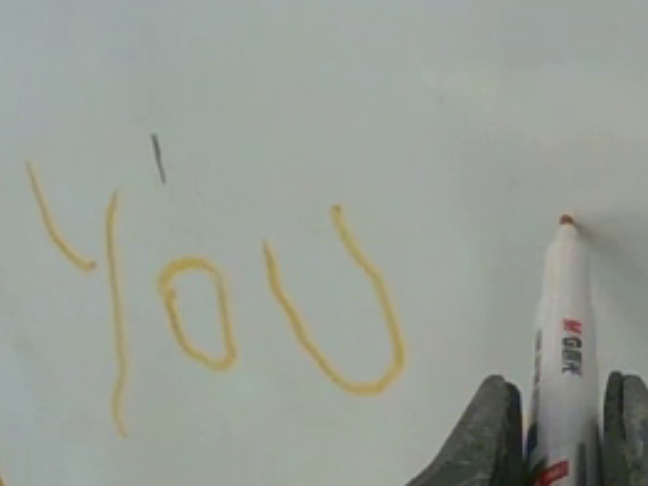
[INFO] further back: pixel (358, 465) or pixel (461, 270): pixel (358, 465)
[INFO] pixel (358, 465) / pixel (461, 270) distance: 65 millimetres
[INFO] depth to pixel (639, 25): 175 millimetres
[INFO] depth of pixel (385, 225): 223 millimetres
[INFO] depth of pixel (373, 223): 224 millimetres
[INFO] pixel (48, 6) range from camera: 245 millimetres
